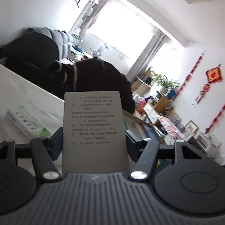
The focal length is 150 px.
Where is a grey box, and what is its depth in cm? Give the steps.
Pixel: (94, 129)
Edge pixels: (63, 133), (125, 133)
Apparent size = 125 − 63 = 62 px
Real size ≈ 5.3 cm
Distance from the camera = focal length × real size ÷ apparent size = 150 × 5.3 ÷ 62 = 12.8 cm
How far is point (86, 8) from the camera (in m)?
3.515
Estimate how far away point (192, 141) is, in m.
1.879
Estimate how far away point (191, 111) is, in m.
2.569
